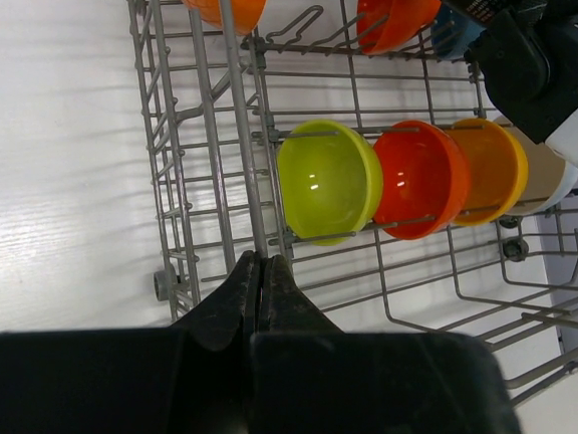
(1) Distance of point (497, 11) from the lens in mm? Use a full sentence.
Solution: In camera coordinates, point (497, 11) has a depth of 254 mm.
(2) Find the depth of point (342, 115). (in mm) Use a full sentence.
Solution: From where the picture was taken, point (342, 115) is about 434 mm away.
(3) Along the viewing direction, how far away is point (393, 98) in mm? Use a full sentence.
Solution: The depth of point (393, 98) is 462 mm.
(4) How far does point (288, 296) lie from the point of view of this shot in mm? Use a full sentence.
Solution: The z-distance from the camera to point (288, 296) is 100 mm.
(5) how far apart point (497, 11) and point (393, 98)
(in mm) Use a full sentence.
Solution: The straight-line distance between point (497, 11) and point (393, 98) is 209 mm.
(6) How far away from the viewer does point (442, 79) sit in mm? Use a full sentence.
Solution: Seen from the camera, point (442, 79) lies at a depth of 487 mm.
